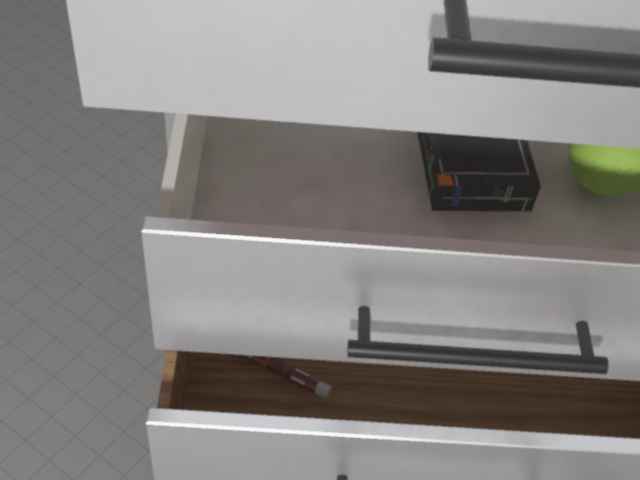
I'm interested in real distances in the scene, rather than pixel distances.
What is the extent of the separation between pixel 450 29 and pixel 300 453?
0.392 metres

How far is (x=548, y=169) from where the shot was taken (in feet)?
2.474

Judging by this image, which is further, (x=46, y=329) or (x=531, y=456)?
(x=46, y=329)

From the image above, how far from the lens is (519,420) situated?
75.8 centimetres

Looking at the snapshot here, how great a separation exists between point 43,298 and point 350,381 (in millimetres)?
288

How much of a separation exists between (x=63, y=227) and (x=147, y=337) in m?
0.155

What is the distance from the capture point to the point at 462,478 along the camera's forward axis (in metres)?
0.645

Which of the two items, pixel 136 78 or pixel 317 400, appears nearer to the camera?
pixel 136 78

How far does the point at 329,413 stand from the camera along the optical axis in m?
0.749

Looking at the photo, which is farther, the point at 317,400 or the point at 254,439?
the point at 317,400

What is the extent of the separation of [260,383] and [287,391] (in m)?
0.024

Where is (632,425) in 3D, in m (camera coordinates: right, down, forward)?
(0.262, 0.156, 0.763)

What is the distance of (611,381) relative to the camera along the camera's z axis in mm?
790

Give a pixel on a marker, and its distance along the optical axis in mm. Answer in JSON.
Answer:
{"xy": [291, 374], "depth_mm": 758}

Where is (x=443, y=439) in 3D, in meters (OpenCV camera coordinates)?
(0.082, 0.133, 0.605)

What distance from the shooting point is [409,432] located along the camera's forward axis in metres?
0.607

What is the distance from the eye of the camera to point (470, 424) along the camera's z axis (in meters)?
0.752

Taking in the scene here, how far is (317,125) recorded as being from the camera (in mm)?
767
